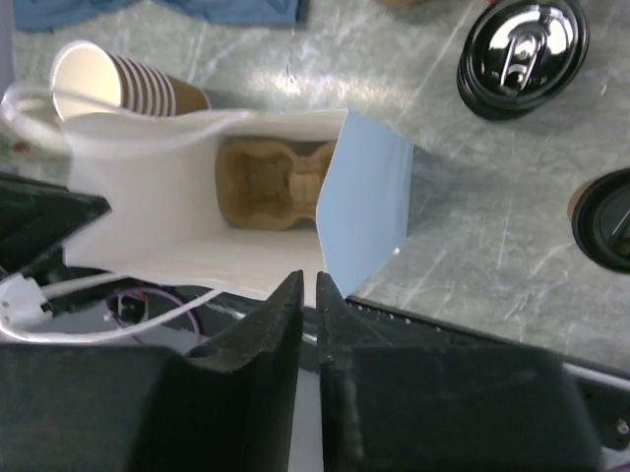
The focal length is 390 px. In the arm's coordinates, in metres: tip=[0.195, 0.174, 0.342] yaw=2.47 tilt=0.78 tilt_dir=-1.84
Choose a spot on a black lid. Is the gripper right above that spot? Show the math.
Black lid: at (600, 221)
Spot straight below the gripper: (422, 205)
Error right in the picture ≈ 0.152 m
Error up in the picture ≈ 0.002 m
Picture right, in the arm's axes = (cos(yaw), sin(yaw)) = (cos(2.47), sin(2.47)) = (-0.783, 0.622)
Picture up, in the arm's axes = (-sin(yaw), cos(yaw)) = (-0.622, -0.783)
Move = error right × picture right + error up × picture up = 0.152 × (-0.783, 0.622) + 0.002 × (-0.622, -0.783) = (-0.120, 0.093) m
Target = tip + move = (0.195, 0.174) + (-0.120, 0.093) = (0.075, 0.267) m
Length of the move = √((-0.120)² + 0.093²) = 0.152 m
Lined up (within 0.02 m)? 0.152 ≥ 0.02, so no
